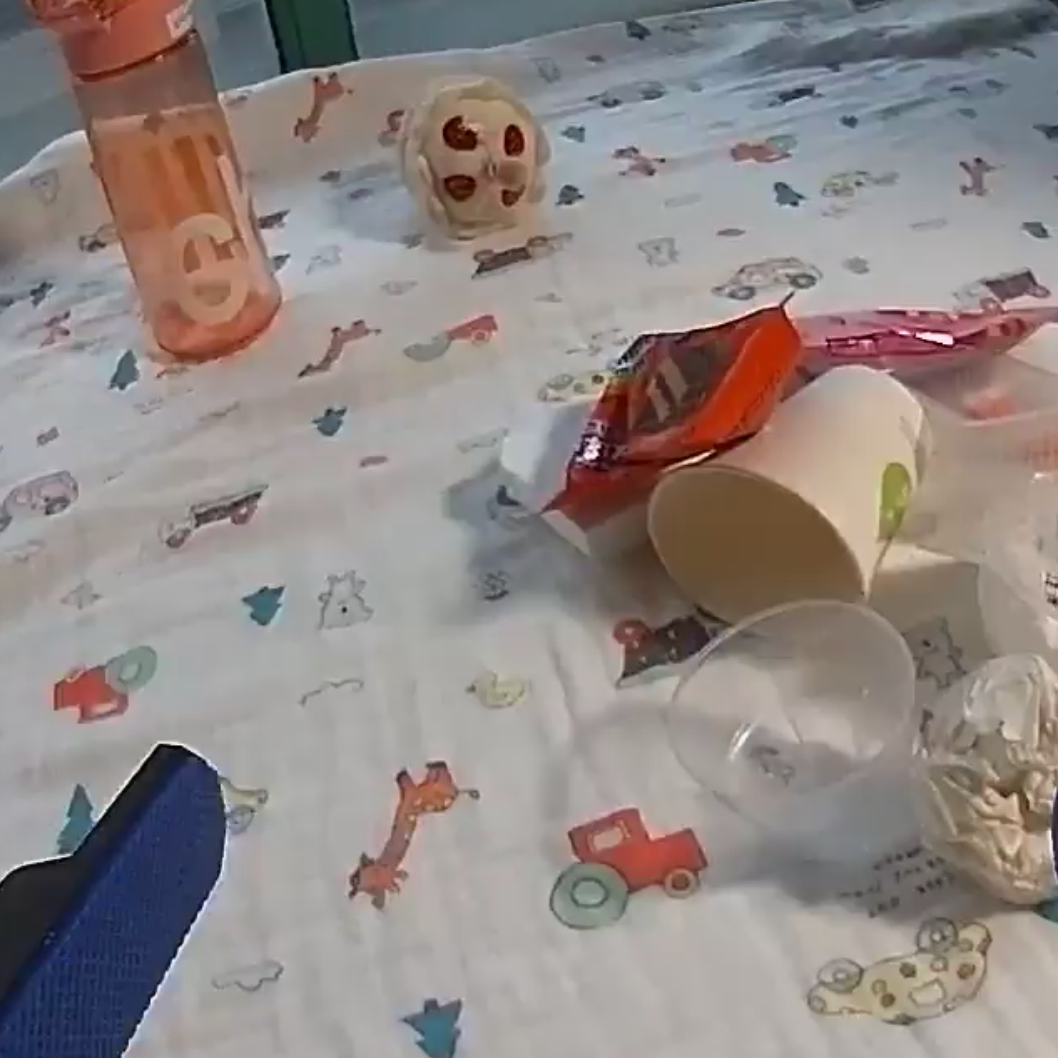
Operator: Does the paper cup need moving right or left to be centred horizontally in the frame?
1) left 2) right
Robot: 1)
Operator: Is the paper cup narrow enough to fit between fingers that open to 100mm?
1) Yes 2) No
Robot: 1)
